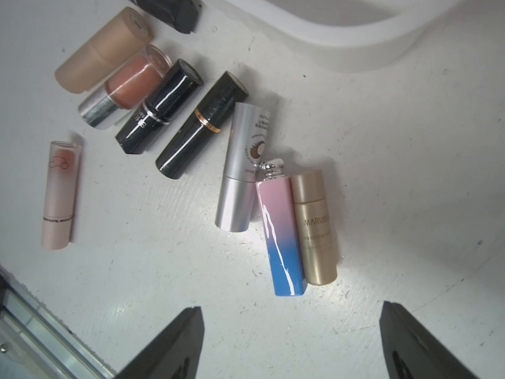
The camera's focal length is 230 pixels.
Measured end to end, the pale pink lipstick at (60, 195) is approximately 0.092 m.
